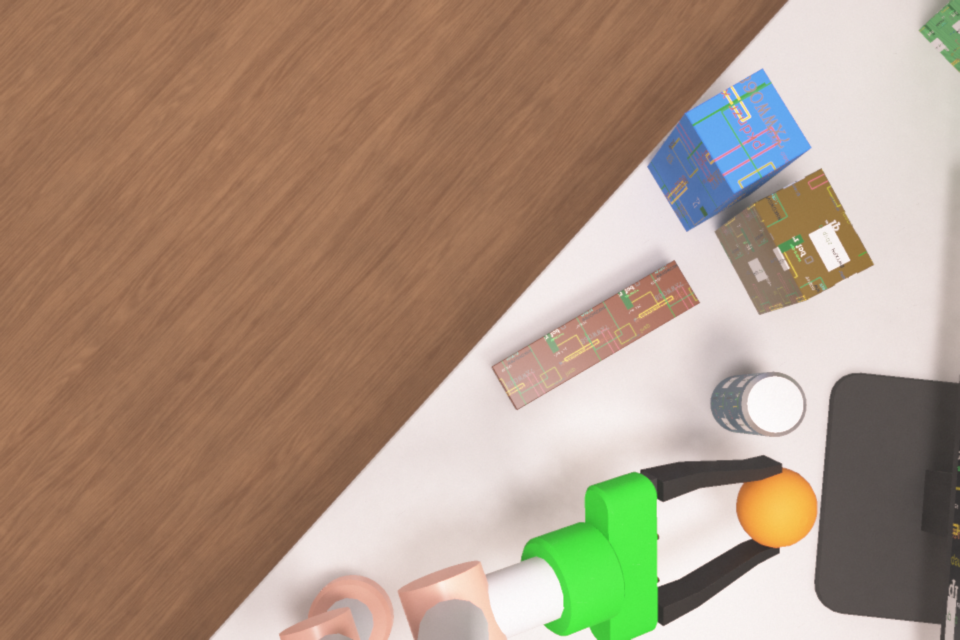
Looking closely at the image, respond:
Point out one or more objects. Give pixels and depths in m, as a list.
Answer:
- box (726, 150): 0.871 m

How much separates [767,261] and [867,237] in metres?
0.168

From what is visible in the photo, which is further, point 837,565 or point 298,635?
point 837,565

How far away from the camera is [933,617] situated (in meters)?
1.034

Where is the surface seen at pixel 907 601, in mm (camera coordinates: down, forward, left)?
(255, 1035, -387)

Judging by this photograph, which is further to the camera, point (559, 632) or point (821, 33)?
point (821, 33)

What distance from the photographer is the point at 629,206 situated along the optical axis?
1.071m

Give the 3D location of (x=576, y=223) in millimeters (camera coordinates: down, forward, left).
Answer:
(-152, 1802, -152)

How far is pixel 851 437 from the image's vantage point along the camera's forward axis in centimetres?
104.6

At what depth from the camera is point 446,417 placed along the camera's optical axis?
41.60 inches

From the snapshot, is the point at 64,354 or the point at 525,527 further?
the point at 64,354

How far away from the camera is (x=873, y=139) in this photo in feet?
3.530

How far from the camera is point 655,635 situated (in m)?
1.043

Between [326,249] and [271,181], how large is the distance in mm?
139

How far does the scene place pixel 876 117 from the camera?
1077 millimetres

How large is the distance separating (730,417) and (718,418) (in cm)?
5.3

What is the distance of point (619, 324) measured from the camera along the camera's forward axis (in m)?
1.022

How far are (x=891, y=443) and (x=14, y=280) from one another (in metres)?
1.349
